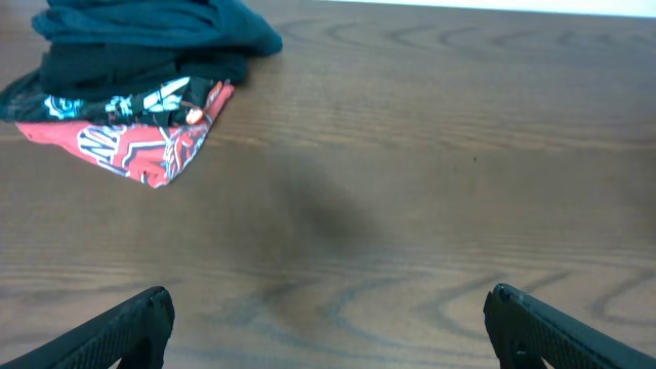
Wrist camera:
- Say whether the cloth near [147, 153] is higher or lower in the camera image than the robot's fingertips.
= higher
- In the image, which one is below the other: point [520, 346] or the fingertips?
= point [520, 346]
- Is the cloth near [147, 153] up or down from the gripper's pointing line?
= down
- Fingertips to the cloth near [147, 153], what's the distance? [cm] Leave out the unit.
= 38.5
